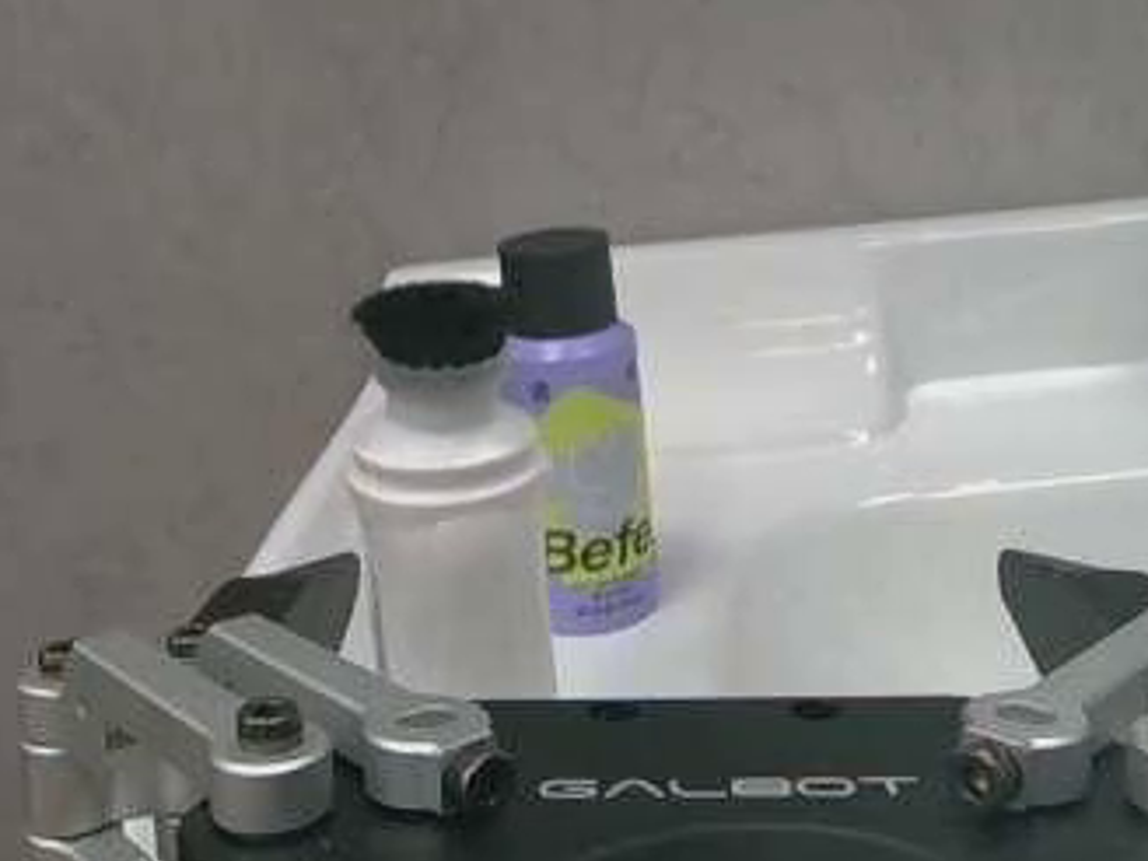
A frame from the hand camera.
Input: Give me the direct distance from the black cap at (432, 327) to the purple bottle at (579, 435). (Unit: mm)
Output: approx 153 millimetres
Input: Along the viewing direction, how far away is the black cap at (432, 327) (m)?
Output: 0.265 metres.
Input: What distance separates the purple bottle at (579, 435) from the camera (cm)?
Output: Depth: 41.1 centimetres.
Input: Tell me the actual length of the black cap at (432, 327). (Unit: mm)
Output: 28 millimetres, roughly.
